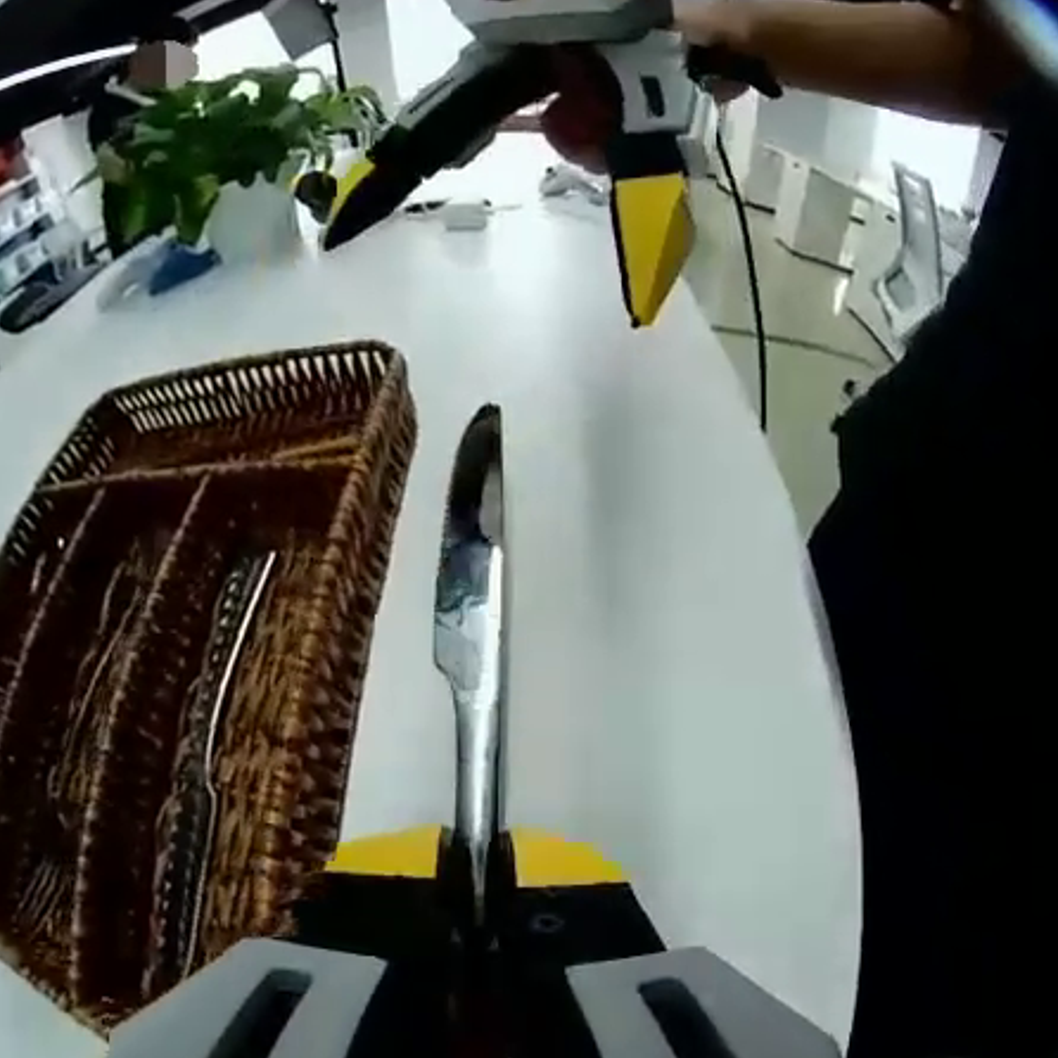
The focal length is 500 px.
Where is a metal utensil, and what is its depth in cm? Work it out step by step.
Location: (475, 561)
Edges: (437, 665), (504, 665)
Size in the image = 504 - 437 = 67 px
Real size ≈ 1.8 cm
Depth = focal length · real size / size in the image = 500 · 1.8 / 67 = 13.4 cm
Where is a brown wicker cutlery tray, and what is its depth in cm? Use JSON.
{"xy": [136, 769], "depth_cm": 16.2}
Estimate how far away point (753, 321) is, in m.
1.569
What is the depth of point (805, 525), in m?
1.074
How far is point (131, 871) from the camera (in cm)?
14.5
